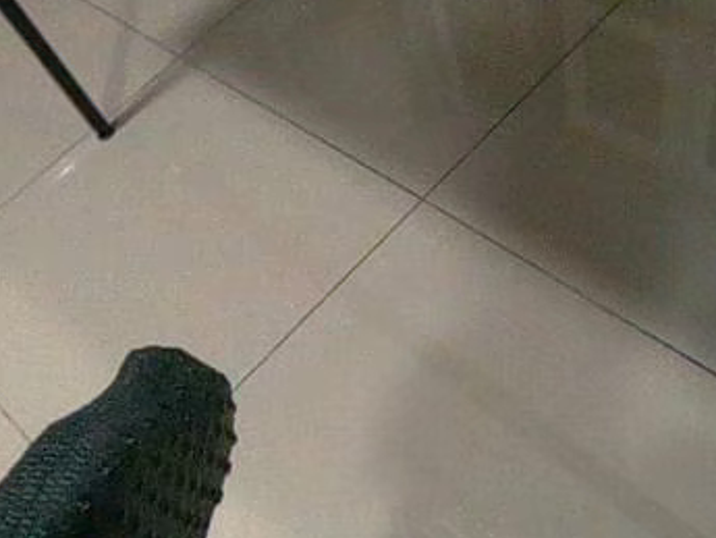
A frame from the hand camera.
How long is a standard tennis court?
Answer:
About 23.8 metres (78 feet)
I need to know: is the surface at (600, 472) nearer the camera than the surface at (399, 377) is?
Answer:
yes
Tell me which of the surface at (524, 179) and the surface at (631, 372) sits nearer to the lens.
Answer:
the surface at (631, 372)
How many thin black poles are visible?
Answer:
There is one thin black pole.
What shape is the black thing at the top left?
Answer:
It is long, thin and straight, like a rod.
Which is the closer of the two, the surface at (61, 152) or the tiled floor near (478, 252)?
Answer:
The tiled floor near (478, 252) is nearer the lens.
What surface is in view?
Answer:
It is a pale, shiny tiled floor.
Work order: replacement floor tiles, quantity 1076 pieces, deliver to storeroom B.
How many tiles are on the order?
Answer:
The order is for 1076 tiles.
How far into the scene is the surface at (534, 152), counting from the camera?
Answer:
Roughly 103.5 cm from the viewpoint.
